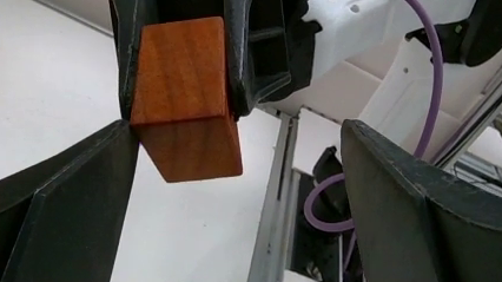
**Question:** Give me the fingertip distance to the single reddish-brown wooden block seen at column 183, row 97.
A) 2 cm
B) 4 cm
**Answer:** A

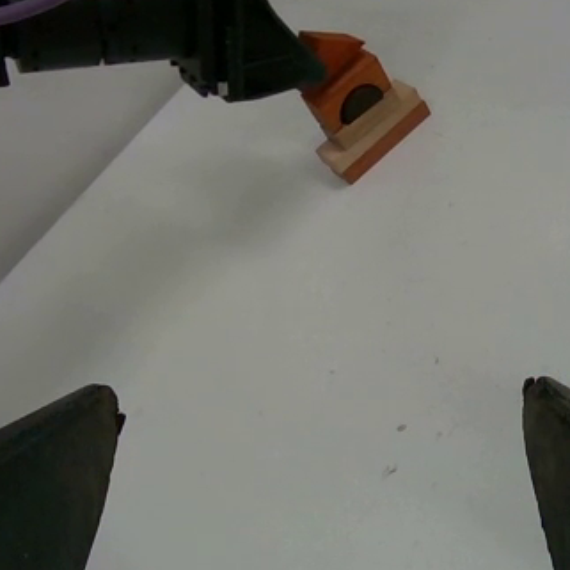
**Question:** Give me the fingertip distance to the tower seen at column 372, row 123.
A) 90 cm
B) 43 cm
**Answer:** B

